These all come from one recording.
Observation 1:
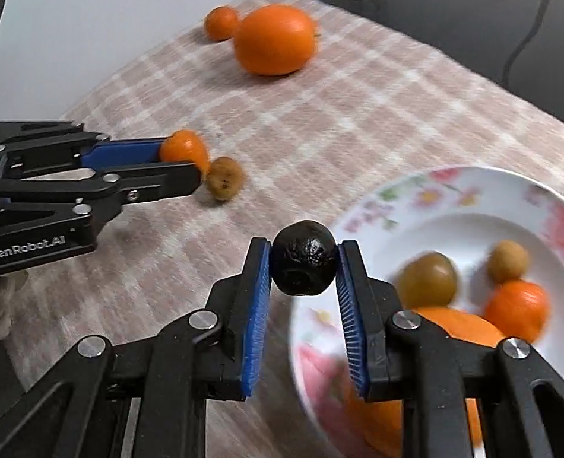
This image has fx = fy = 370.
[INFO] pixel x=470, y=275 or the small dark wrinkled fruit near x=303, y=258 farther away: Pixel x=470, y=275.
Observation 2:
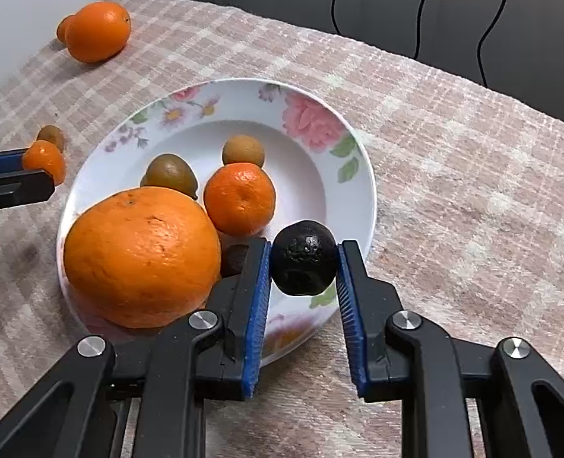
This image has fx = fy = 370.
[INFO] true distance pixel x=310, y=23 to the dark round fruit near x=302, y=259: 0.451 m.
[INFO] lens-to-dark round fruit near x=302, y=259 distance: 0.115 m.
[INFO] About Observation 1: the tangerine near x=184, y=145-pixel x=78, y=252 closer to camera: Pixel x=78, y=252.
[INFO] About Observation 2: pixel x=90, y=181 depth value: 0.208 m.
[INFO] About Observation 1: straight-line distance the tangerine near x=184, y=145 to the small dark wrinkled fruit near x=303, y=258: 0.101 m.
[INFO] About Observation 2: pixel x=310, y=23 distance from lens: 0.454 m.
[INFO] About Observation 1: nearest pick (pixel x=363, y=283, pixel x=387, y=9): Pixel x=363, y=283.
